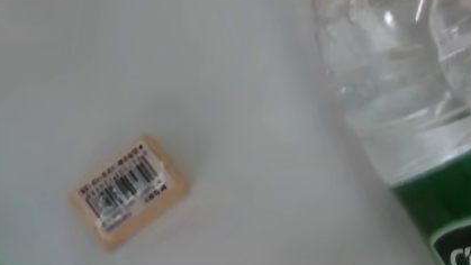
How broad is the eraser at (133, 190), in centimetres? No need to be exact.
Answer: 2 centimetres
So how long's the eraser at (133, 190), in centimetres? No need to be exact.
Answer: 3 centimetres
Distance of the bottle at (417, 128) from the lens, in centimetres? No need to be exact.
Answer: 17 centimetres
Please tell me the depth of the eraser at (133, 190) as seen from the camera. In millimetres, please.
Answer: 201 millimetres
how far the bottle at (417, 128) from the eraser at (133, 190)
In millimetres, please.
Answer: 80 millimetres
